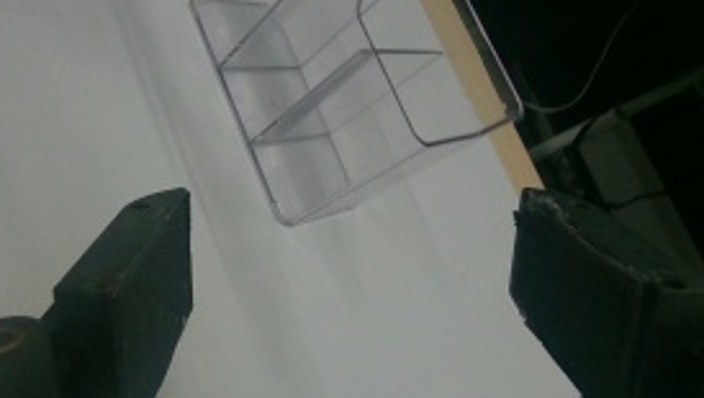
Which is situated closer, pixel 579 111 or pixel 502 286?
pixel 502 286

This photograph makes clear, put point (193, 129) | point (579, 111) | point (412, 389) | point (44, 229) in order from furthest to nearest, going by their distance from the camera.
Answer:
1. point (579, 111)
2. point (412, 389)
3. point (193, 129)
4. point (44, 229)

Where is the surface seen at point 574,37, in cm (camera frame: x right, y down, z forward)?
(67.3, -49.5, 176.2)

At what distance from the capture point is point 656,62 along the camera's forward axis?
65.26 inches

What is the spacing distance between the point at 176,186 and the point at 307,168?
54mm

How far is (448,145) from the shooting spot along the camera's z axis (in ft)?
0.675

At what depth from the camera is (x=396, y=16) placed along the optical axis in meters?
0.255

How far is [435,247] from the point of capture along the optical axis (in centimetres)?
32.2

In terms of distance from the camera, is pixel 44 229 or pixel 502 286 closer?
pixel 44 229

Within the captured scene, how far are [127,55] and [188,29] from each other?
0.132 feet

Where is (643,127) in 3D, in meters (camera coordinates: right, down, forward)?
(0.756, -0.188, 1.523)

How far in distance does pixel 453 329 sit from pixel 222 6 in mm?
202

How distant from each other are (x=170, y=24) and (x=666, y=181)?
5.018 ft

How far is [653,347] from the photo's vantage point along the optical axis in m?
0.071

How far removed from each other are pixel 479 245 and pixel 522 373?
7.8 cm

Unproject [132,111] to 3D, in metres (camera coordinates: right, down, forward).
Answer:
(-0.091, -0.036, 0.222)

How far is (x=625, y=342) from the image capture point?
2.93 inches

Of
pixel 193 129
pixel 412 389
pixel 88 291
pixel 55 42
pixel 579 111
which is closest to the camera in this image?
pixel 88 291

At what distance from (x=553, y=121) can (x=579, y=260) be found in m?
1.892

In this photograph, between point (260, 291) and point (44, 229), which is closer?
point (44, 229)

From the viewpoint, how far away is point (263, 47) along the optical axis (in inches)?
9.37

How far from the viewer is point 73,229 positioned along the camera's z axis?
0.610ft

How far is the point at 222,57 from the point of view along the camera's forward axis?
25.7 centimetres
